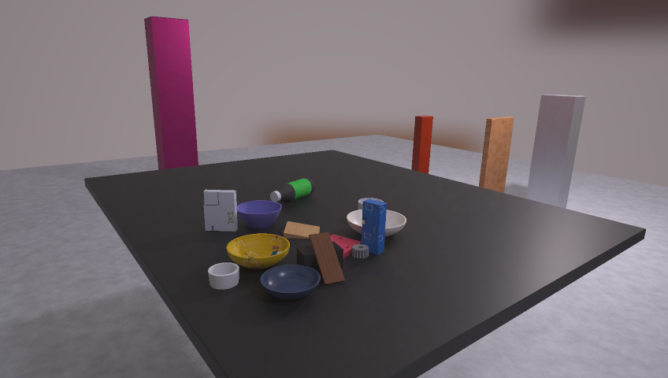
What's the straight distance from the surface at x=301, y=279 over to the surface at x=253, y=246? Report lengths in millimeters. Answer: 163 millimetres.
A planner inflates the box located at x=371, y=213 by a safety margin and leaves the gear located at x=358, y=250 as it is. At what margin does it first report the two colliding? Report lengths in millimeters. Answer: 6 millimetres.
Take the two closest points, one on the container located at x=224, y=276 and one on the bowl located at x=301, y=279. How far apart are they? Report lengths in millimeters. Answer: 48 millimetres.
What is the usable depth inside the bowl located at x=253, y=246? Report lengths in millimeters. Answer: 34 millimetres.
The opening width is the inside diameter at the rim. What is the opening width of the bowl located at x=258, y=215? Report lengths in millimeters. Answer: 107 millimetres.
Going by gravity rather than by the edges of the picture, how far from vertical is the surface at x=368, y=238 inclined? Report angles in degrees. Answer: 0 deg.
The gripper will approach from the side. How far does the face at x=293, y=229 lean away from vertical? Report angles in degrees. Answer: 81 deg.
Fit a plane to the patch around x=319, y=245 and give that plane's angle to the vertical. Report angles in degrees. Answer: 49 deg.
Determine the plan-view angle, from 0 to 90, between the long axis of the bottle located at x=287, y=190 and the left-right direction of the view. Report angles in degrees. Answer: 55 deg.
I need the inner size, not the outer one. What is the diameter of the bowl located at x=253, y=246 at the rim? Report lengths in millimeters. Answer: 117 millimetres.
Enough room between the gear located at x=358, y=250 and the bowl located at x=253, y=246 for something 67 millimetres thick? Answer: Yes.
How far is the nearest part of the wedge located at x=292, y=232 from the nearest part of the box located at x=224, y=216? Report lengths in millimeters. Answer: 118 millimetres.
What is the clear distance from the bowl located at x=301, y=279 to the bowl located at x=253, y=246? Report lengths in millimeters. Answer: 21 millimetres.
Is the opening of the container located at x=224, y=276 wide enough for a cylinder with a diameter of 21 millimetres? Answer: Yes.
